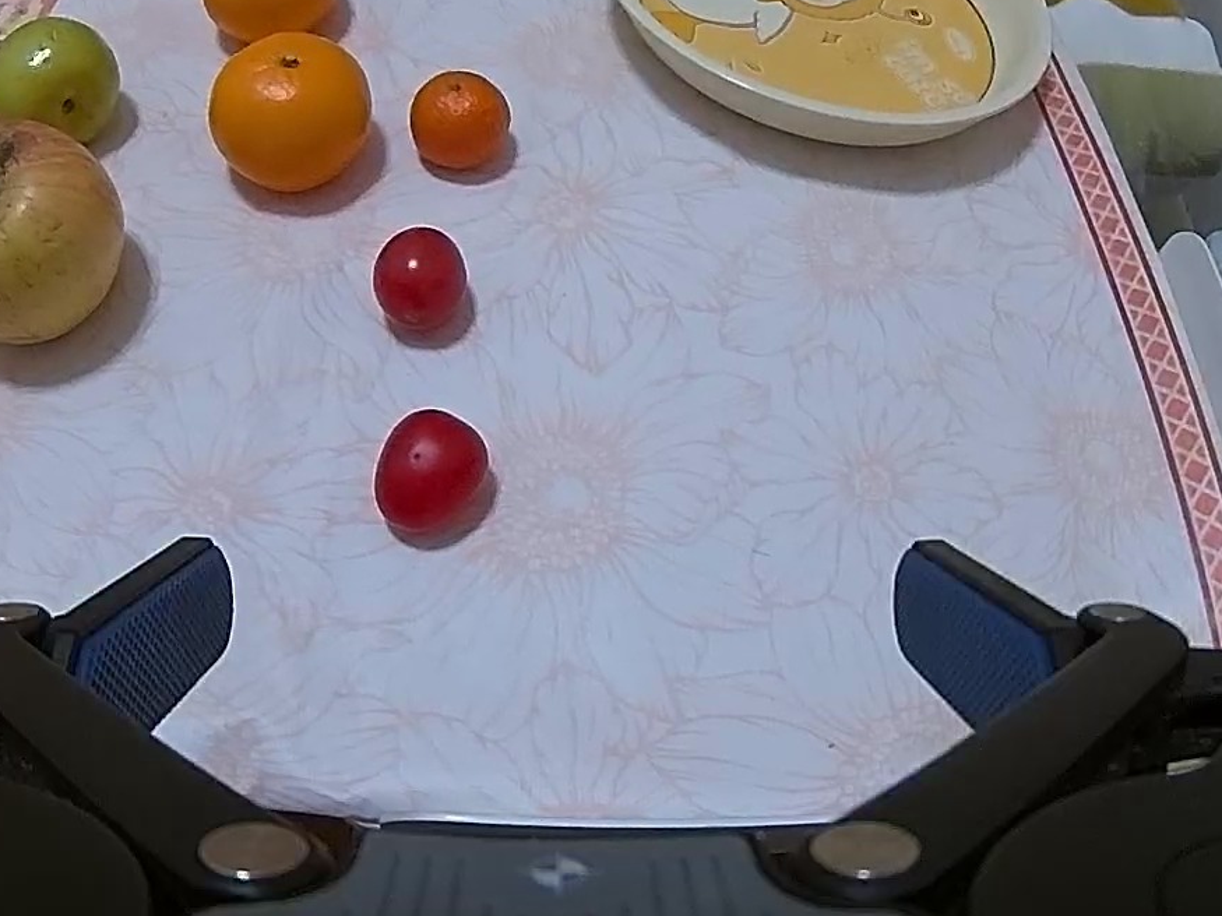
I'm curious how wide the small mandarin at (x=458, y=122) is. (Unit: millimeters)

I'd estimate 36 mm.

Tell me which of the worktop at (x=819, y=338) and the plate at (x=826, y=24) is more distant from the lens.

The plate is the more distant one.

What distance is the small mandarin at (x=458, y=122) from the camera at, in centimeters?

Looks like 36.4 cm.

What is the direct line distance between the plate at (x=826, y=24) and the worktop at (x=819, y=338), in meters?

~0.170 m

